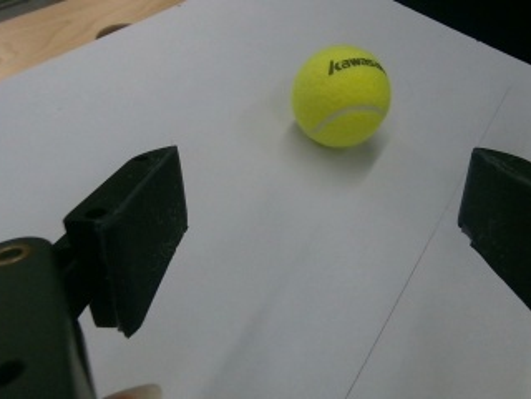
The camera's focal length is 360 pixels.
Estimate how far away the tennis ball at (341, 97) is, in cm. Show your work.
Physical span ≈ 6.3 cm
Opposite edges: (341, 45), (341, 147)
Apparent span = 147 - 45 = 102 px
Depth = focal length * physical span / apparent span = 360 * 6.3 / 102 = 22.2 cm
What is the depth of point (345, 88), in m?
0.216
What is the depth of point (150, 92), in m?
0.268
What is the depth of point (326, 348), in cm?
17.8
